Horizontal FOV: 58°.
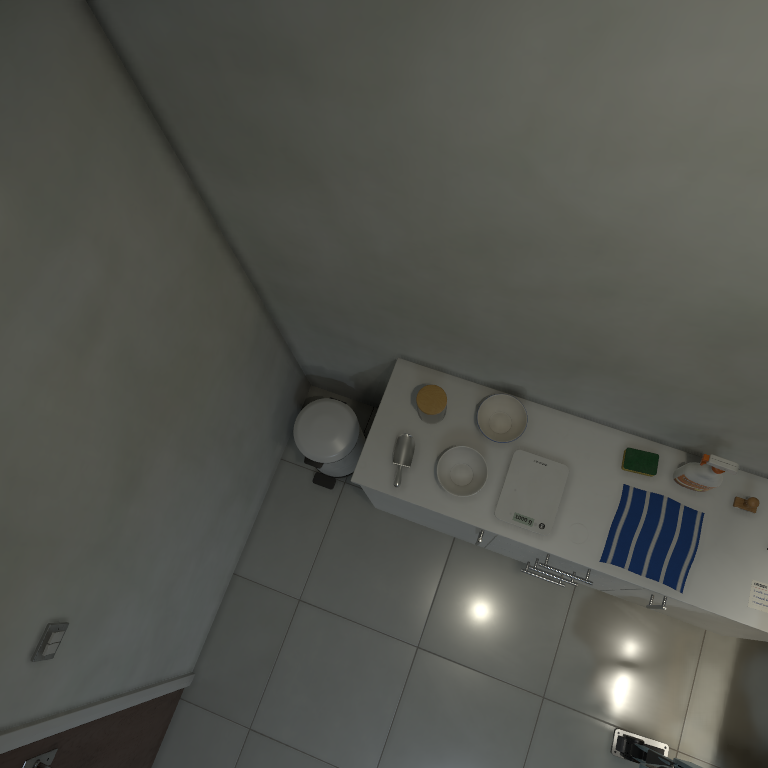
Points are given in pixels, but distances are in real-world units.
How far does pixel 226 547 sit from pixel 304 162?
175.1cm

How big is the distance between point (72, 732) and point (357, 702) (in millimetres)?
1110

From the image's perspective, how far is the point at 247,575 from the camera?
9.270 ft

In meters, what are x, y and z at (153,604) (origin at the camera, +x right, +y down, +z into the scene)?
(-0.707, 0.677, 2.129)

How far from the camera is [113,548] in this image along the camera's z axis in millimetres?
1758

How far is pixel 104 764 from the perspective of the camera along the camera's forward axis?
7.123 feet

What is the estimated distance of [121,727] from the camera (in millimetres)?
2208

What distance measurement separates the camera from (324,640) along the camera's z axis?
2730 millimetres

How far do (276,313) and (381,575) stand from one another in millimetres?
1185

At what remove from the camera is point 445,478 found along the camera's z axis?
6.758ft

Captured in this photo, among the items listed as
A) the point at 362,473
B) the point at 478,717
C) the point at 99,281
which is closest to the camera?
the point at 99,281

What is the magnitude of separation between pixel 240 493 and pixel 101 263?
141.0 cm

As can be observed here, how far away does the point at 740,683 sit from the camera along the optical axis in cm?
258.2

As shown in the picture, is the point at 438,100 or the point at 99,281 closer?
the point at 438,100

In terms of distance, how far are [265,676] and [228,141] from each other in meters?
2.123

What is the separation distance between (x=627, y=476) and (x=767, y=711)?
1.263 metres

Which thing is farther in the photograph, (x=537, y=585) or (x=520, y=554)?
(x=537, y=585)

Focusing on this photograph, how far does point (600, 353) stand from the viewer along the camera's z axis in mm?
1625

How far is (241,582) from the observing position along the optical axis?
2.818 meters

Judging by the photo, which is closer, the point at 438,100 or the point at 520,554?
the point at 438,100

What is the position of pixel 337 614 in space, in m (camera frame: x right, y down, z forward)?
(-0.185, 0.916, 2.756)

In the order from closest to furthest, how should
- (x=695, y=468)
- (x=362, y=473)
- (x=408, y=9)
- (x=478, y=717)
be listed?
(x=408, y=9) → (x=695, y=468) → (x=362, y=473) → (x=478, y=717)

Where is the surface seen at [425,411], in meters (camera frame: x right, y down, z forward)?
(0.121, 0.080, 2.014)
